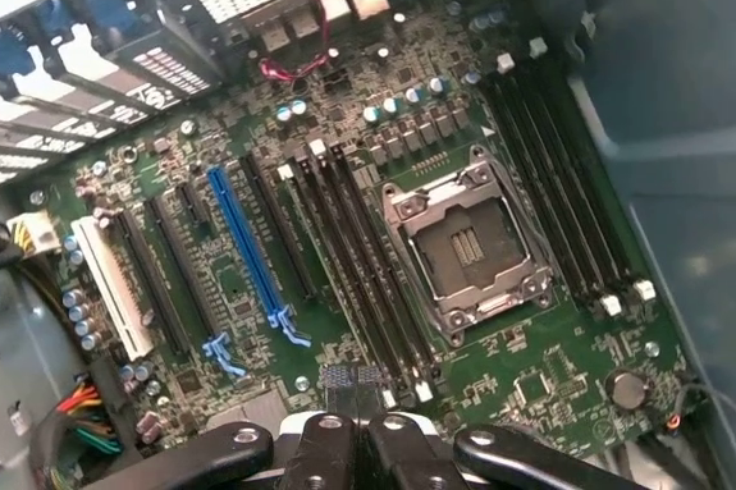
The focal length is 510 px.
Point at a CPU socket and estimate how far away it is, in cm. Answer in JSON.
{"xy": [466, 237], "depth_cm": 29.5}
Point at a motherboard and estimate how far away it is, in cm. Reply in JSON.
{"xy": [398, 221], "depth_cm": 29.5}
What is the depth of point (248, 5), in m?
0.26
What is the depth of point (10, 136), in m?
0.23
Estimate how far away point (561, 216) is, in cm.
29.1
